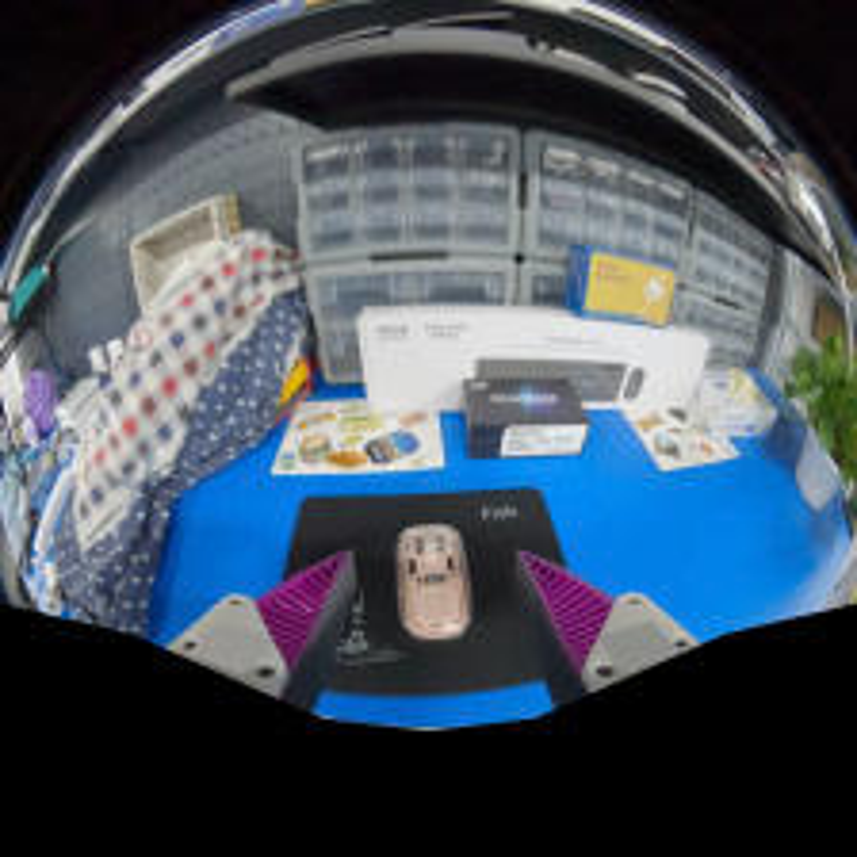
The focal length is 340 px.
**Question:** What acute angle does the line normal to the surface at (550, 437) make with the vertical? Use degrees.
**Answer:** 89°

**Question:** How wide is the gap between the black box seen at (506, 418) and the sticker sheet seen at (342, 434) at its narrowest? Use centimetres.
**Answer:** 2.7 centimeters

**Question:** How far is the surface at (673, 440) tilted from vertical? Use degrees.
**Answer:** 90°

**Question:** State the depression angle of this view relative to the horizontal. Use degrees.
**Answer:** 39°

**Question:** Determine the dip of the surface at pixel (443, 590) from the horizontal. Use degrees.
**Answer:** 1°

